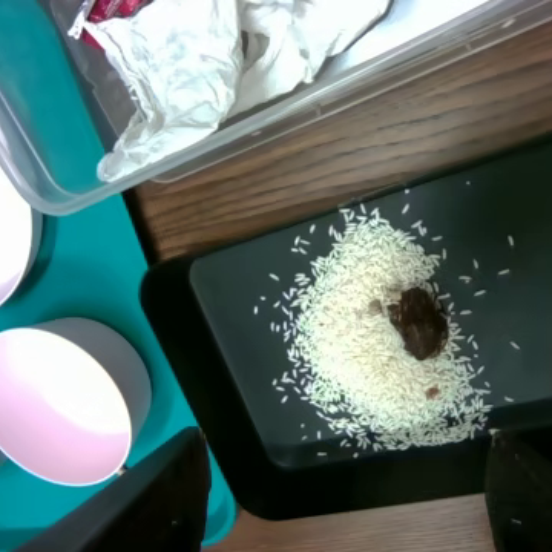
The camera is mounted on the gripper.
How far must I push the gripper forward so the fingertips line up with the smaller dish @ (59, 381)?
Answer:
0.211 m
How far do I shift left or right to line up with the smaller dish @ (59, 381)?
Answer:
0.202 m to the left
Work out how the tool tip must move in its own frame to touch the white tissue scrap @ (170, 46).
Answer:
0.083 m to the left, then 0.072 m up, then 0.183 m forward
